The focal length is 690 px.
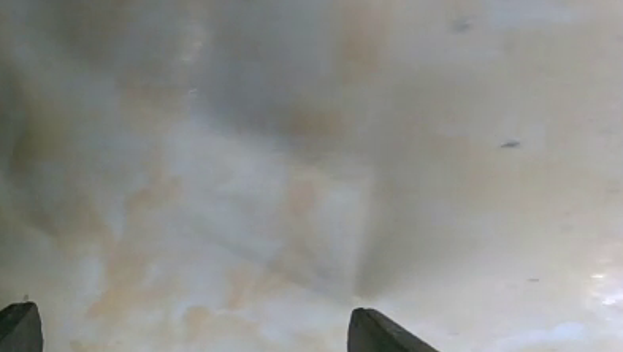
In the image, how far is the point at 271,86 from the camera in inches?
5.04

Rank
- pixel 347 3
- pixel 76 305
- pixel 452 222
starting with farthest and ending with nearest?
pixel 76 305, pixel 452 222, pixel 347 3

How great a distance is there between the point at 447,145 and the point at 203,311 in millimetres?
70

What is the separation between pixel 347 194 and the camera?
0.142 meters

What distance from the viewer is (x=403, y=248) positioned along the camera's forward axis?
14.9 centimetres

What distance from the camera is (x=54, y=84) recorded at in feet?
0.423

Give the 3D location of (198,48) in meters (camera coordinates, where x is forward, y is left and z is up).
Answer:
(0.124, 0.021, 0.023)

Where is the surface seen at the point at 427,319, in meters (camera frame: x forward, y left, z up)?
(0.161, -0.026, -0.033)

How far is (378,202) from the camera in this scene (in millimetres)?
142

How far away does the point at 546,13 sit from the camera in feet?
0.392

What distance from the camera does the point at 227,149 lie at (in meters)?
0.136

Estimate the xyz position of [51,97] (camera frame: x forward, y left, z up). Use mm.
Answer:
(131, 51, 16)

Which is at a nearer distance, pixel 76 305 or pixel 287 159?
pixel 287 159

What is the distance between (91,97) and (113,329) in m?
0.068

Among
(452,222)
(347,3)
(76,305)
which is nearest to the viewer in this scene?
(347,3)

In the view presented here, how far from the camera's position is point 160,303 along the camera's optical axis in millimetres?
163

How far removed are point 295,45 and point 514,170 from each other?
1.88 inches

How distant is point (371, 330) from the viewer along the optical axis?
13.1 centimetres

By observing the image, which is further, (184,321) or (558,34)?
(184,321)

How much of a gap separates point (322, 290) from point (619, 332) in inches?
2.54

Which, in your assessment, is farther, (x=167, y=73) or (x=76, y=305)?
(x=76, y=305)
